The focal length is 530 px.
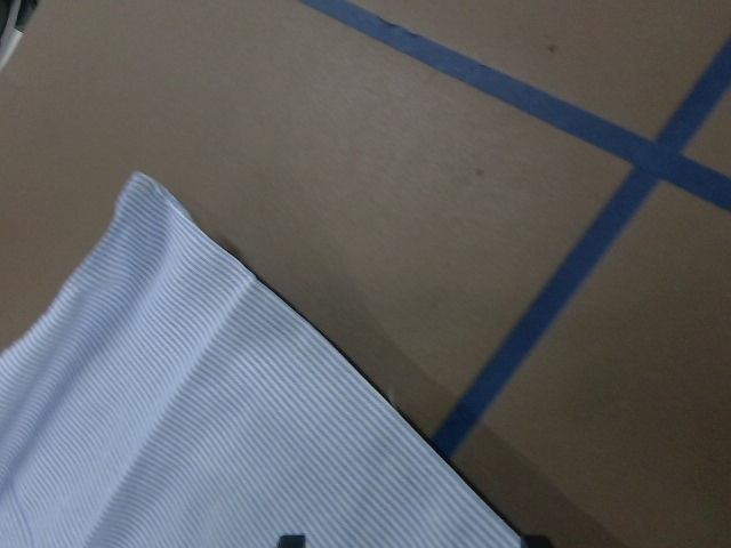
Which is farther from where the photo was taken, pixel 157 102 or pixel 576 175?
pixel 157 102

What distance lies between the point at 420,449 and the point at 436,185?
4.08 inches

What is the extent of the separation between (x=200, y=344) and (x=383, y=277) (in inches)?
3.58

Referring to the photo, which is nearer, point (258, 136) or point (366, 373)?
point (366, 373)

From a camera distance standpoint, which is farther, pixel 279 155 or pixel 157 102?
pixel 157 102

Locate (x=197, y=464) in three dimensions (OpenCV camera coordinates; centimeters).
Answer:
(-7.6, 8.6, 23.8)

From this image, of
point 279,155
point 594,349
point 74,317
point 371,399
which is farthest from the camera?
point 74,317

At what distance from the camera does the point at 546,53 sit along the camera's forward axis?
207 mm

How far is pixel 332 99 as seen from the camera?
9.75 inches

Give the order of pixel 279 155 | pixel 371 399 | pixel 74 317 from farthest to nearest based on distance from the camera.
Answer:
pixel 74 317 > pixel 279 155 > pixel 371 399

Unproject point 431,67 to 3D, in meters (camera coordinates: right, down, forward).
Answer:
(0.028, -0.088, 0.228)

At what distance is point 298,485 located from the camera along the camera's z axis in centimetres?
20.9

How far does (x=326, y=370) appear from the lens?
0.211 m

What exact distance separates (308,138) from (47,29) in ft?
0.807

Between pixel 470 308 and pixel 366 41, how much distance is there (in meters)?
0.134

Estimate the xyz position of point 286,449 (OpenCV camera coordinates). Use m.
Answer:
(-0.033, 0.072, 0.214)

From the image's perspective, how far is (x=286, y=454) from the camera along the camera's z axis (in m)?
0.213

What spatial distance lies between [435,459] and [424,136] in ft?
0.425

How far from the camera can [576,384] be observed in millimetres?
182

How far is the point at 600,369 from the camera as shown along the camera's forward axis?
0.591ft

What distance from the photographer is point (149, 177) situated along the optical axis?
292 mm

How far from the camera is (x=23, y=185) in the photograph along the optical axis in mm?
343

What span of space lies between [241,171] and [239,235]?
33 millimetres
